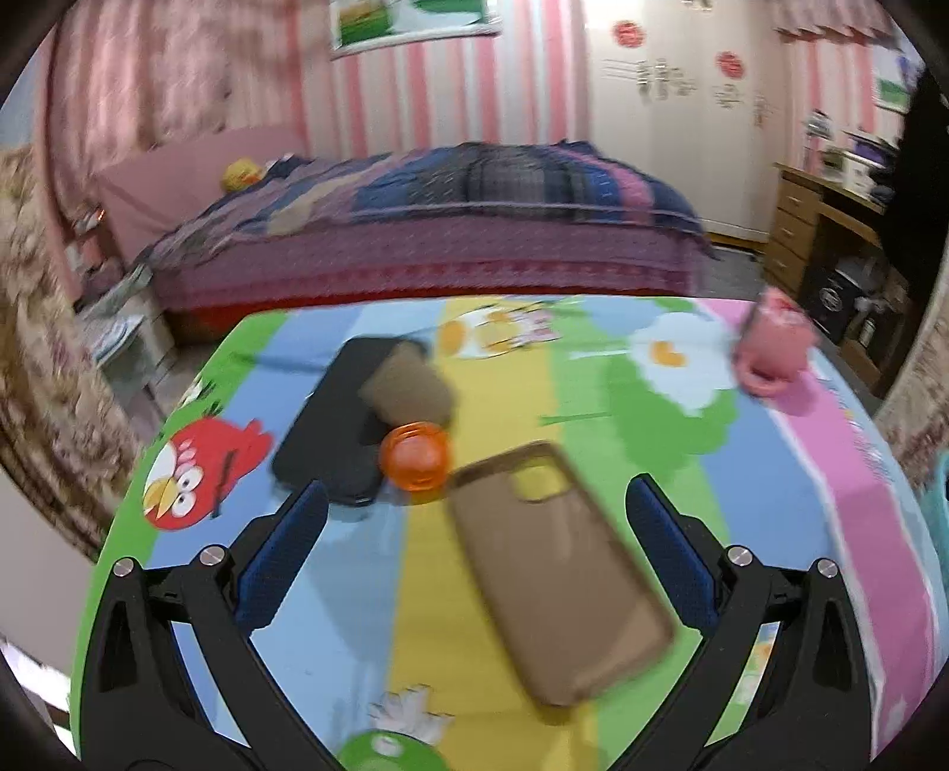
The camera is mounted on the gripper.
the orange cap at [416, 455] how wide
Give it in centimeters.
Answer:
About 4.2 cm.
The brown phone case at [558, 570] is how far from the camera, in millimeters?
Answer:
About 166 mm.
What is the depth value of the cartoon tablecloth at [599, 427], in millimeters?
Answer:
About 243 mm.
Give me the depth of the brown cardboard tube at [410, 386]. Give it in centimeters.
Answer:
About 22.7 cm.
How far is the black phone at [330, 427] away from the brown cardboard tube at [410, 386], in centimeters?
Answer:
About 6.5 cm.
